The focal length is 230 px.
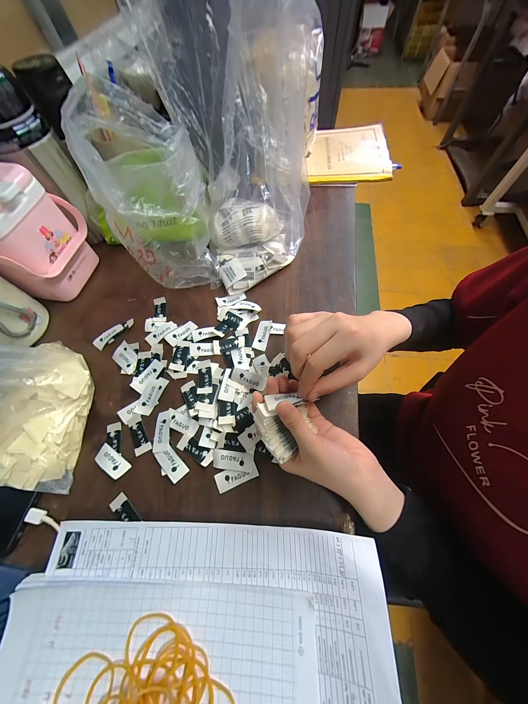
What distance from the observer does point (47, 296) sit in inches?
14.44

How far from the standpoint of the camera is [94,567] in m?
0.210

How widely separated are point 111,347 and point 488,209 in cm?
190.4

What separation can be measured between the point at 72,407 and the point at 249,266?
0.983ft

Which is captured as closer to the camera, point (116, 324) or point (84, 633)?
point (84, 633)

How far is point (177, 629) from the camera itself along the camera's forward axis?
0.191 metres

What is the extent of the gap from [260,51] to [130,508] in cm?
66.3

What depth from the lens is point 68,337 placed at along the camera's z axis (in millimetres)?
354

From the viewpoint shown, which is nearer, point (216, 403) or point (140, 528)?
point (140, 528)

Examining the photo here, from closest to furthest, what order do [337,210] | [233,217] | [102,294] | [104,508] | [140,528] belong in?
[140,528], [104,508], [233,217], [102,294], [337,210]

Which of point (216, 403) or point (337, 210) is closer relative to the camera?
point (216, 403)

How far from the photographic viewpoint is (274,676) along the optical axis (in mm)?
178

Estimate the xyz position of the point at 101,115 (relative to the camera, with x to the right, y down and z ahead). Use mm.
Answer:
(-191, -278, 271)

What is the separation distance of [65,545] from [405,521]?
0.320 metres

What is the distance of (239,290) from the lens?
0.369 metres

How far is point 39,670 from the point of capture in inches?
7.02

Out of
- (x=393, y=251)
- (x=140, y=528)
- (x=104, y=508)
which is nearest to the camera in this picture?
(x=140, y=528)

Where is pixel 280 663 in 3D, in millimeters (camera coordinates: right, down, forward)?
(13, 245, 181)

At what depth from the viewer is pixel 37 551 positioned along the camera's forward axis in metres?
0.240

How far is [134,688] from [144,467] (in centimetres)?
15.8

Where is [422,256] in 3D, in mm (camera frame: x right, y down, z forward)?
(917, -555, 1335)

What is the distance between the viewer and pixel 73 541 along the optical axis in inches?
8.49

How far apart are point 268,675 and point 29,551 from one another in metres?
0.259
